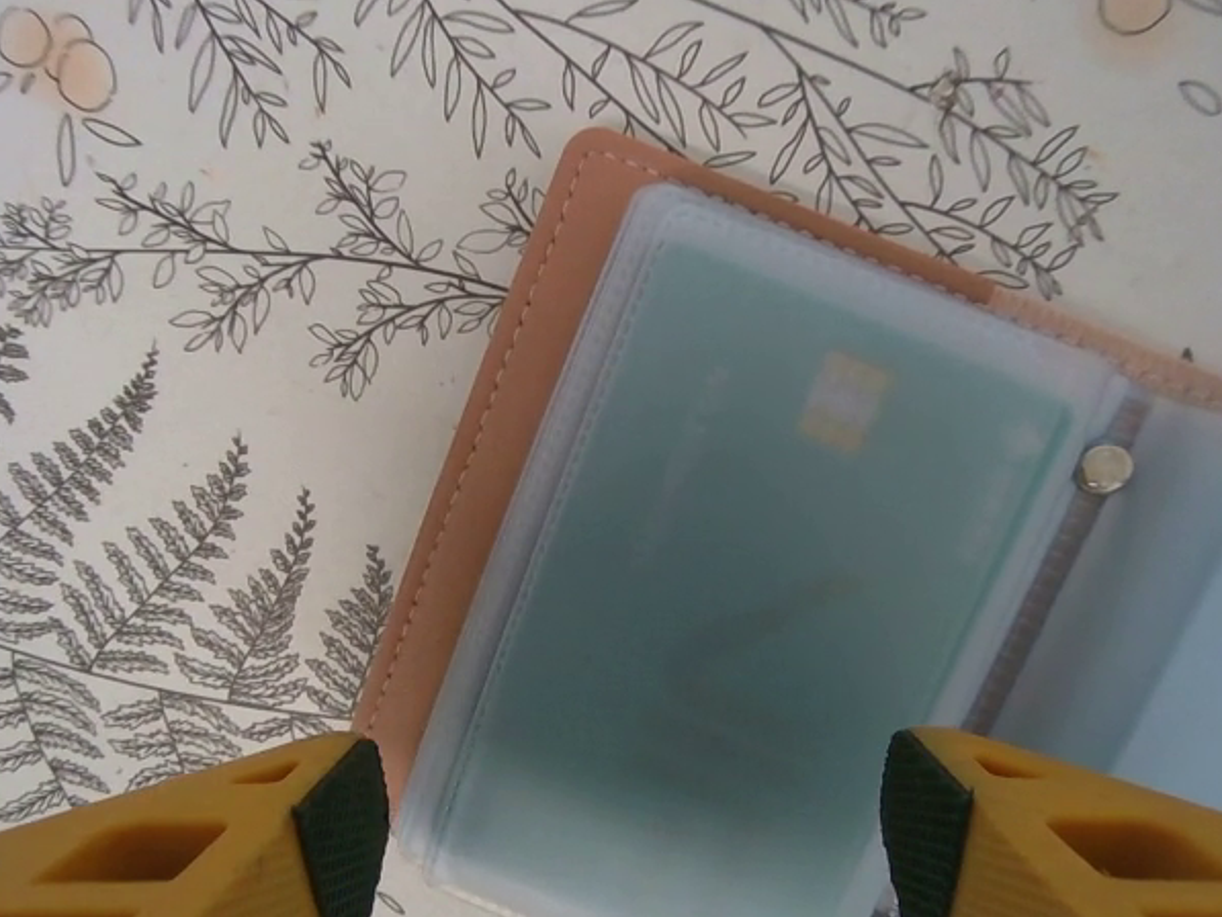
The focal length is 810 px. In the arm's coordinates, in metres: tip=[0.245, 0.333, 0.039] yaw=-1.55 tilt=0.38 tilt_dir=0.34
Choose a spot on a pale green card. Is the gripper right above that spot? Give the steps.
Pale green card: at (793, 582)
Going straight down, the gripper lands at: (648, 723)
Offset right in the image ≈ 0.019 m
Offset up in the image ≈ 0.020 m
Image right, in the arm's axes = (cos(yaw), sin(yaw)) = (cos(-1.55), sin(-1.55)) = (0.021, -1.000)
Image up, in the arm's axes = (-sin(yaw), cos(yaw)) = (1.000, 0.021)
Move = offset right × image right + offset up × image up = 0.019 × (0.021, -1.000) + 0.020 × (1.000, 0.021) = (0.020, -0.019) m
Goal = tip + move = (0.245, 0.333) + (0.020, -0.019) = (0.265, 0.314) m
Length of the move = √(0.020² + (-0.019)²) = 0.028 m
Lined up (within 0.02 m)? 0.028 ≥ 0.02, so no
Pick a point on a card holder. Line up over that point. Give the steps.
Card holder: at (486, 439)
Going straight down, the gripper lands at: (648, 723)
Offset right in the image ≈ -0.022 m
Offset up in the image ≈ 0.037 m
Image right, in the arm's axes = (cos(yaw), sin(yaw)) = (cos(-1.55), sin(-1.55)) = (0.021, -1.000)
Image up, in the arm's axes = (-sin(yaw), cos(yaw)) = (1.000, 0.021)
Move = offset right × image right + offset up × image up = -0.022 × (0.021, -1.000) + 0.037 × (1.000, 0.021) = (0.037, 0.023) m
Goal = tip + move = (0.245, 0.333) + (0.037, 0.023) = (0.282, 0.356) m
Length of the move = √(0.037² + 0.023²) = 0.044 m
Already lined up (within 0.02 m)? 0.044 ≥ 0.02, so no
